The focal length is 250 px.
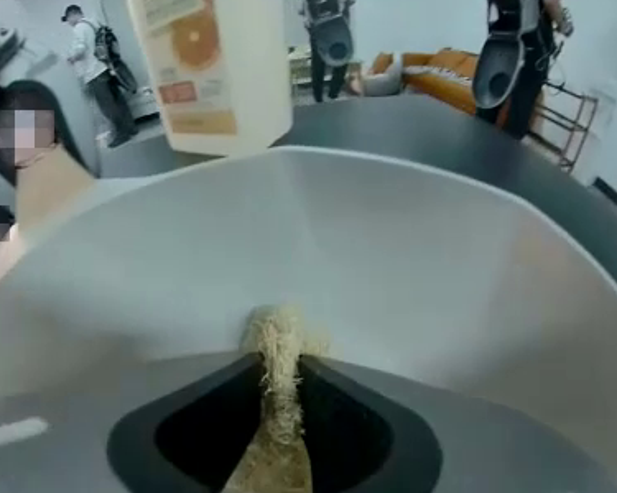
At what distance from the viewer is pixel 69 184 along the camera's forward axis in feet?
0.326

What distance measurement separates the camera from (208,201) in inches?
4.68

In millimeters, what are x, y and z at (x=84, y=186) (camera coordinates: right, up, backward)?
(-125, 33, -104)

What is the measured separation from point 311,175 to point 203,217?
0.201 feet

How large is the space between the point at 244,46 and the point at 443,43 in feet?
13.136

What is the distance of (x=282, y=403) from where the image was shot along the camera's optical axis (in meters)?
0.099

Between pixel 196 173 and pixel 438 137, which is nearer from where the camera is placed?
pixel 196 173

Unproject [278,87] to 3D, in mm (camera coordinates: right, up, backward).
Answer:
(-21, 123, -169)

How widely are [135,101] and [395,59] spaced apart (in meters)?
3.469

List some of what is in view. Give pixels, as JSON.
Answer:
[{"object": "scrubber", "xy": [278, 368]}]

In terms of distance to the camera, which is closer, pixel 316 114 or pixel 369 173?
pixel 369 173

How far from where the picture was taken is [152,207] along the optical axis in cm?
10.9

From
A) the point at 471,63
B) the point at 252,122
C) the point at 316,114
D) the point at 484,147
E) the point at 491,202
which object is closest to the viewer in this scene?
the point at 491,202

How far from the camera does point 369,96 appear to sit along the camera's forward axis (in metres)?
2.818

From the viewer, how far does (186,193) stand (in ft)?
0.373

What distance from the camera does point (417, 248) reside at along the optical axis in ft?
0.400

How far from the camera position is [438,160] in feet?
0.592

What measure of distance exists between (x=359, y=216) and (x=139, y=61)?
4.260m
